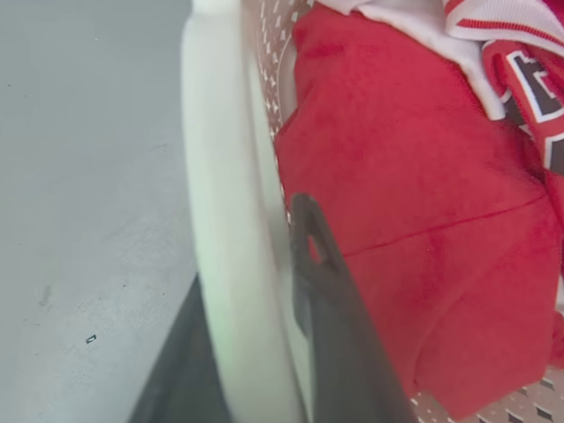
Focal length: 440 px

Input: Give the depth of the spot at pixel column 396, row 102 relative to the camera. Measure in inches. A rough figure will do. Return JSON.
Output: {"estimate_in": 8}
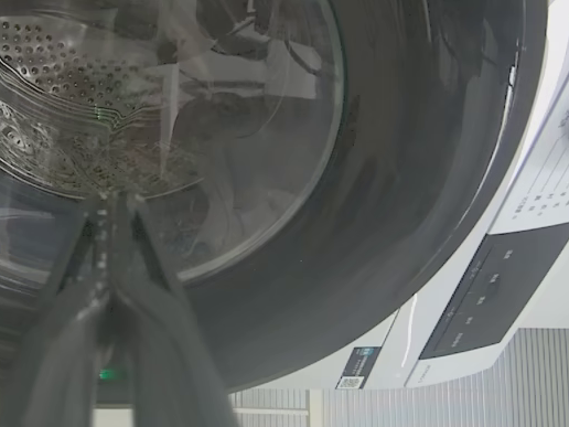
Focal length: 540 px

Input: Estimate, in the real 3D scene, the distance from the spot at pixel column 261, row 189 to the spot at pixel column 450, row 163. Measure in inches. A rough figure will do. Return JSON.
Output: {"estimate_in": 5}
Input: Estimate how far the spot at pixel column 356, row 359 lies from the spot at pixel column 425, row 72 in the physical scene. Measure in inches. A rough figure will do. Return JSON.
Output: {"estimate_in": 12}
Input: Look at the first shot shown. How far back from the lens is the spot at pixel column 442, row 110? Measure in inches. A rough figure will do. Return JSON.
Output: {"estimate_in": 8}
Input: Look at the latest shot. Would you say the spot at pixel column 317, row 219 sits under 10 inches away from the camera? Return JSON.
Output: {"estimate": false}
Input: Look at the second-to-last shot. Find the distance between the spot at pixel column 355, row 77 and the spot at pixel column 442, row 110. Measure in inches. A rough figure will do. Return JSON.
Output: {"estimate_in": 2}
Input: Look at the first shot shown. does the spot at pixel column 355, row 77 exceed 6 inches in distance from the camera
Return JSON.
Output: {"estimate": true}
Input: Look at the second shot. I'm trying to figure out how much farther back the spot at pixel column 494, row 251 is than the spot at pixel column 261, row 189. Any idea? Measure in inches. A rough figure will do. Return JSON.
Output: {"estimate_in": 3}
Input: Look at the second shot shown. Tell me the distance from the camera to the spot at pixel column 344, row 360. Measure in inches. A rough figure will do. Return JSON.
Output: {"estimate_in": 21}
